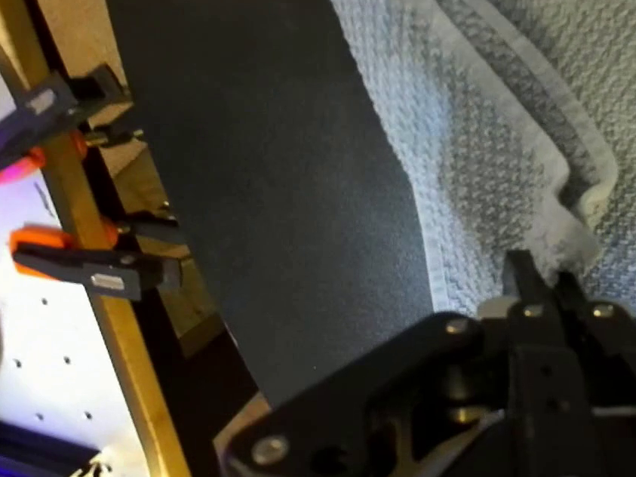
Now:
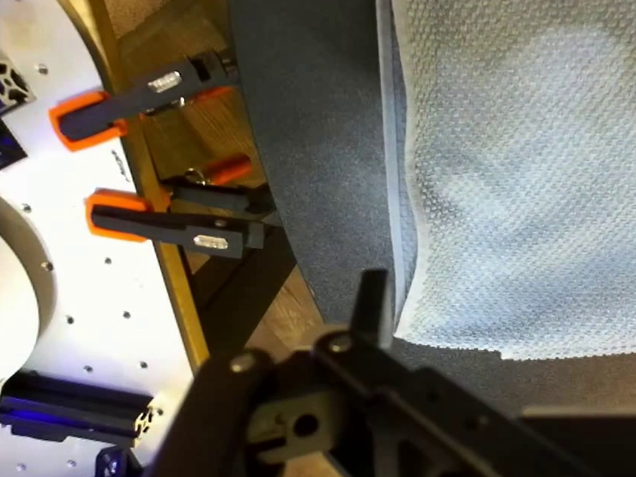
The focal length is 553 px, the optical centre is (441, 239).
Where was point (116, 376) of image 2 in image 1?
[65, 427]
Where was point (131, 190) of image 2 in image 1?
[57, 225]
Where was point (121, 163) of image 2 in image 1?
[43, 196]
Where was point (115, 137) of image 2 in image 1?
[34, 168]
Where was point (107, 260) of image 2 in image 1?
[43, 300]
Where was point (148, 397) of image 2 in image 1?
[94, 451]
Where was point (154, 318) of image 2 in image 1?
[92, 364]
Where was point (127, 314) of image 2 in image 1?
[67, 359]
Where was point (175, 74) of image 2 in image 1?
[49, 92]
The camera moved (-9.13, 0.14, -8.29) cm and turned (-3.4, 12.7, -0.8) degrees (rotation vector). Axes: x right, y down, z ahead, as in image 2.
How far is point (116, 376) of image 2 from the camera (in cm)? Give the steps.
Match in image 1: (65, 427)
Lens distortion: small
Without the rotation = (65, 427) rotated by (3.4, -12.7, 0.8) degrees = (-142, 419)
Parallax in x = -142 - 116 = -258 px
Pixels from centre = -142 - 441 = -583 px
Depth = (focal length * move right - pixels from centre * move ahead) / parallax = (553 * (-9.13) - (-583) * (-8.29)) / (-258) = (-5048.89 - 4833.07) / (-258) = -9881.96 / (-258) = 38.3 cm
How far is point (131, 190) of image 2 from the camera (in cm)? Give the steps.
Match in image 1: (57, 225)
Lens distortion: small
Without the rotation = (57, 225) rotated by (3.4, -12.7, 0.8) degrees = (-164, 178)
Parallax in x = -164 - 131 = -295 px
Pixels from centre = -164 - 441 = -605 px
Depth = (focal length * move right - pixels from centre * move ahead) / parallax = (553 * (-9.13) - (-605) * (-8.29)) / (-295) = (-5048.89 - 5015.45) / (-295) = -10064.34 / (-295) = 34.1 cm
